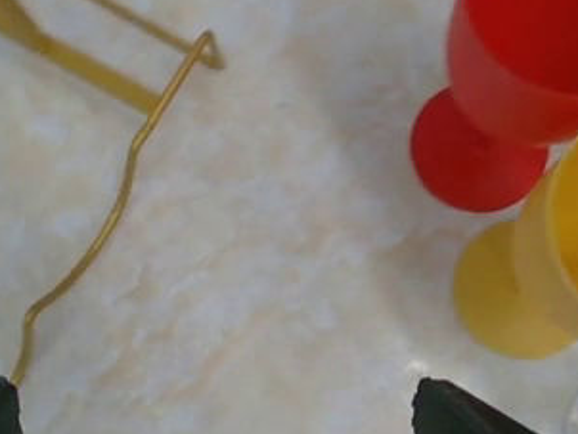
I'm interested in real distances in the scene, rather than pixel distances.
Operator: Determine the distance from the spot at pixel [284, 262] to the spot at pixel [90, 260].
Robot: 11 cm
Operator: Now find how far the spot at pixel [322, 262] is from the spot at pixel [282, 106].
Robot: 9 cm
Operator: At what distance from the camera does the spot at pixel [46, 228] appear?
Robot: 41 cm
